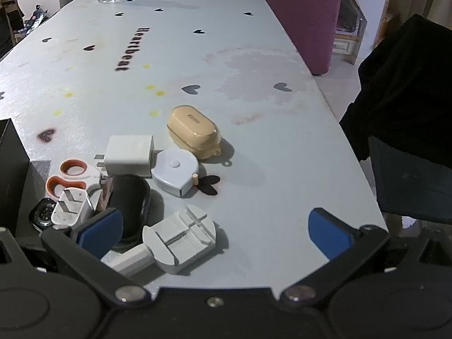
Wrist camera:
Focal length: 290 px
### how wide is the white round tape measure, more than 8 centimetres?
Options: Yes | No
No

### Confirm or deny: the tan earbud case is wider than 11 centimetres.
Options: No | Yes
No

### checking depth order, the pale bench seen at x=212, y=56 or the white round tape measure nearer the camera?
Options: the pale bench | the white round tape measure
the white round tape measure

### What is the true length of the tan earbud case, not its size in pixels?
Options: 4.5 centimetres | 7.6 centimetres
7.6 centimetres

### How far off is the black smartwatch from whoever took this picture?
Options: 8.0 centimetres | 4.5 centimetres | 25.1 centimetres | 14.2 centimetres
25.1 centimetres

